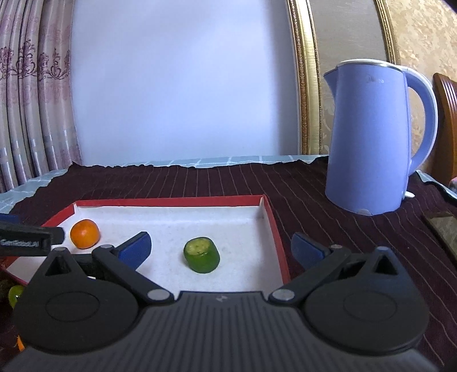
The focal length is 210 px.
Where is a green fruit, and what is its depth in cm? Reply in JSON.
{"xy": [202, 256], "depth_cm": 19.4}
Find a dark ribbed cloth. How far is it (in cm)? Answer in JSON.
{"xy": [294, 187], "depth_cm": 38.3}
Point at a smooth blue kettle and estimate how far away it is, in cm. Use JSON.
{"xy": [370, 162], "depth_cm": 24.8}
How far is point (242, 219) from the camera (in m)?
0.291
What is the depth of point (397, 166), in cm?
23.6
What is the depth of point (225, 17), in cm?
68.3
